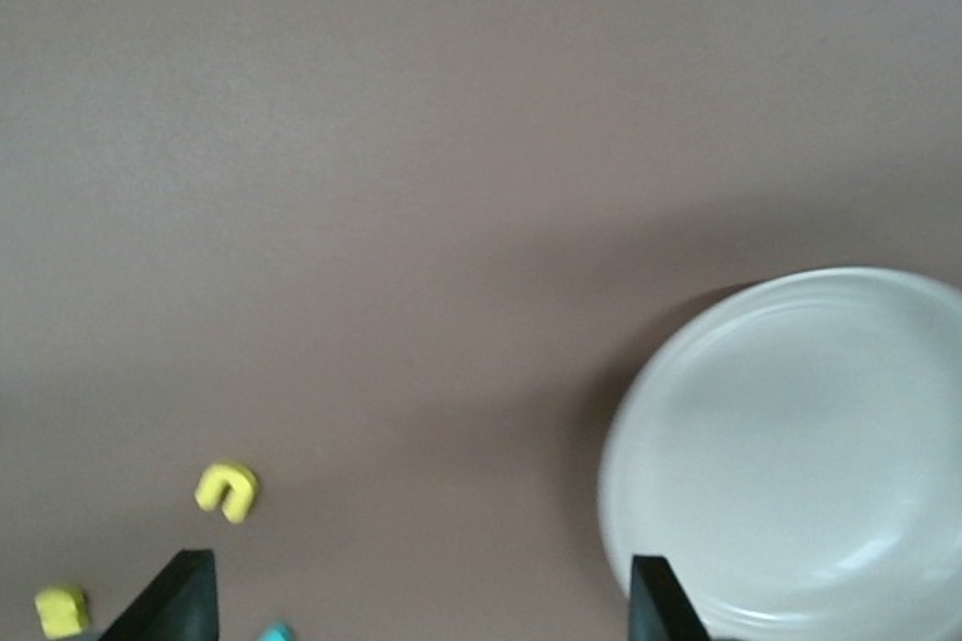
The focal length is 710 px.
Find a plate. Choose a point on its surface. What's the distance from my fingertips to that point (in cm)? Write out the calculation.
Where the fingertips would meet: pixel (429, 572), depth ~ 16.4 cm
Plate: pixel (832, 449), depth ~ 33.3 cm
Ahead = object depth - fingertip depth = 33.3 - 16.4 = 16.9 cm
Right of the fingertips ~ 17.9 cm
Down from the fingertips ~ 0.4 cm
Total distance = sqrt(ahead**2 + right**2 + down**2) = sqrt(16.9**2 + 17.9**2 + 0.4**2) = 24.6 cm
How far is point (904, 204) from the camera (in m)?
0.317
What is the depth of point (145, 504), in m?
0.347
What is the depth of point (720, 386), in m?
0.324
